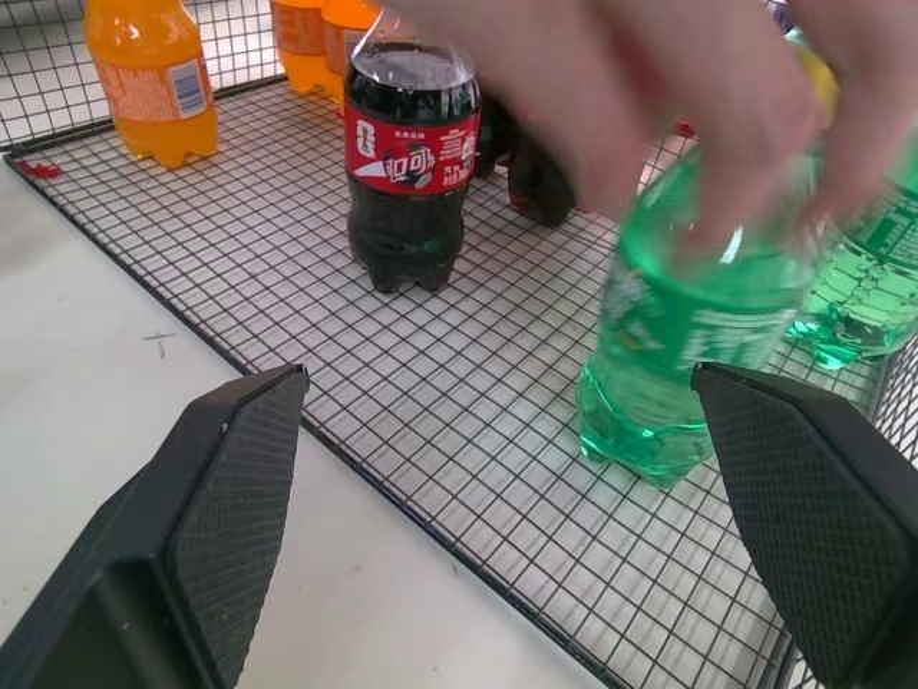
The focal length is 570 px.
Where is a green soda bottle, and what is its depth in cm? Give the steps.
Location: (670, 316)
Edge pixels: (607, 285), (781, 335)
Size in the image = sqrt((781 - 607)^2 + (335 - 285)^2) = 181 px
True size ≈ 5.4 cm
Depth = focal length * true size / size in the image = 570 * 5.4 / 181 = 17.0 cm
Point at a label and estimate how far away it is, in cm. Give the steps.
Location: (158, 94)
Edge pixels: (105, 93), (209, 87)
Size in the image = sqrt((209 - 105)^2 + (93 - 87)^2) = 104 px
True size ≈ 5.9 cm
Depth = focal length * true size / size in the image = 570 * 5.9 / 104 = 32.3 cm
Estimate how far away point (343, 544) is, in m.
0.207
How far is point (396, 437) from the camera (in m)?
0.244
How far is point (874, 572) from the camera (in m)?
0.060
